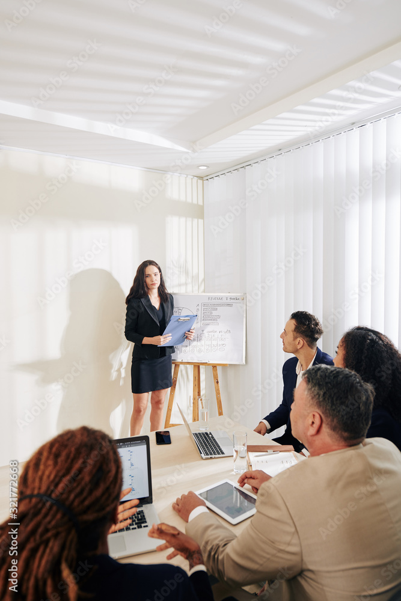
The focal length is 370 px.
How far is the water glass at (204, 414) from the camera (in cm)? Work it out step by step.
Endpoints: (203, 397), (204, 430)
True span: about 20.2 cm
Apparent span = sqrt((204 - 203)^2 + (430 - 397)^2) = 33 px
Depth = focal length * true span / apparent span = 370 * 20.2 / 33 = 226.5 cm
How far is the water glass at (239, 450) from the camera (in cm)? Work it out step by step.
Endpoints: (239, 431), (240, 474)
True span: about 20.4 cm
Apparent span = sqrt((240 - 239)^2 + (474 - 431)^2) = 43 px
Depth = focal length * true span / apparent span = 370 * 20.4 / 43 = 175.5 cm
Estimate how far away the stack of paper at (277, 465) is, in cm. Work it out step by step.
Endpoints: (250, 462), (299, 461)
True span: about 23.6 cm
Apparent span = sqrt((299 - 250)^2 + (462 - 461)^2) = 49 px
Depth = focal length * true span / apparent span = 370 * 23.6 / 49 = 178.2 cm
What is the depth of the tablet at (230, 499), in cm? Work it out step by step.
Endpoints: (208, 486), (251, 516)
True span: about 21.7 cm
Apparent span = sqrt((251 - 208)^2 + (516 - 486)^2) = 52 px
Depth = focal length * true span / apparent span = 370 * 21.7 / 52 = 154.4 cm
